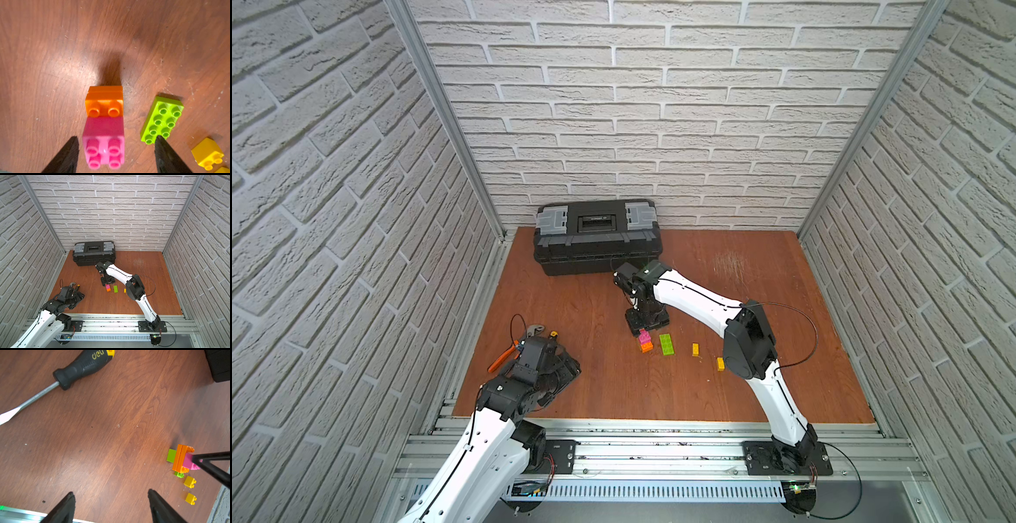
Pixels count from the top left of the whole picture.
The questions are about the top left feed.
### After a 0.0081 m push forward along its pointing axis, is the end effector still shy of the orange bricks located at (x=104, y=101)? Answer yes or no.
yes

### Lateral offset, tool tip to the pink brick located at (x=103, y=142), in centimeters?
1.1 cm left, approximately.

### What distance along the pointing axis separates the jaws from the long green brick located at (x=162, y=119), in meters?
0.046 m more.

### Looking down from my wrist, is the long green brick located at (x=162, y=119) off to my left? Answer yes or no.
no

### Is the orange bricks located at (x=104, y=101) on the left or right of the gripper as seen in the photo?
The answer is left.

